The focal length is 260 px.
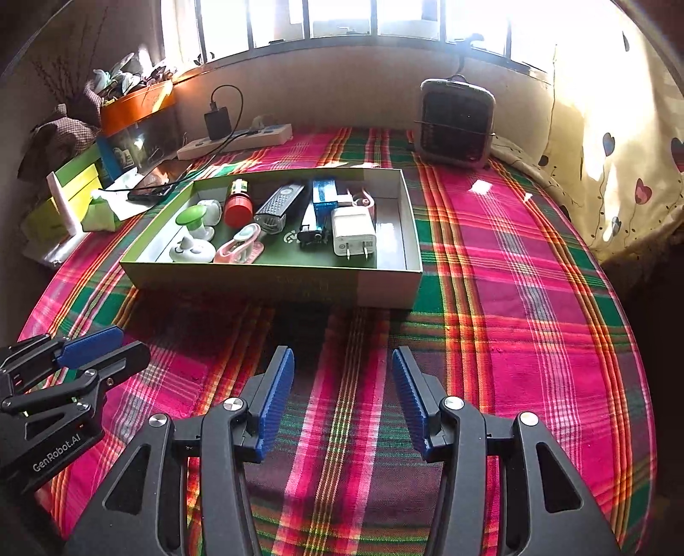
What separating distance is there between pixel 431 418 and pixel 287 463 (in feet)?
0.276

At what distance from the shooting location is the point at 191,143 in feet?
1.570

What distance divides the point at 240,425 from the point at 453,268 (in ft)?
0.606

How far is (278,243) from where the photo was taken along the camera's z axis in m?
0.223

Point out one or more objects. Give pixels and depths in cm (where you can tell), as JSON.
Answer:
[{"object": "white charger plug", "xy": [354, 231], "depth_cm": 19.7}, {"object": "shallow green box", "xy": [274, 282], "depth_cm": 16.5}, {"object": "red-capped bottle", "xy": [237, 205], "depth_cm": 22.1}, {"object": "grey remote", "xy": [278, 208], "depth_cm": 22.2}, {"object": "small grey heater", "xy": [458, 124], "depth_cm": 29.1}, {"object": "curtain", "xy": [620, 141]}]

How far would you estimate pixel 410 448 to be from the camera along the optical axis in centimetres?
11.3

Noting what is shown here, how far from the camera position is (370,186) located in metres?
0.259

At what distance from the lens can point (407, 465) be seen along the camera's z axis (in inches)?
4.21

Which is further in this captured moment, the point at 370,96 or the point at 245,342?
the point at 370,96

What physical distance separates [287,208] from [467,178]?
25.8 centimetres

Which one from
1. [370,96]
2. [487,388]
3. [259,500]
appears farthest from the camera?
[370,96]

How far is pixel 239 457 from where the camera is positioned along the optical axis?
0.062 m

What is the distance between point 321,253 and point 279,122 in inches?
18.94

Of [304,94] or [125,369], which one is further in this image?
[304,94]

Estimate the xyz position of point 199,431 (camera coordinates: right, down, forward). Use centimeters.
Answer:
(-4.5, 4.6, 6.6)

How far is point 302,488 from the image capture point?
101mm

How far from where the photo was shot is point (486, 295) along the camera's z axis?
0.177m

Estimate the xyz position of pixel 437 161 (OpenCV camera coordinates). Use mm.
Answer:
(148, -190, 347)
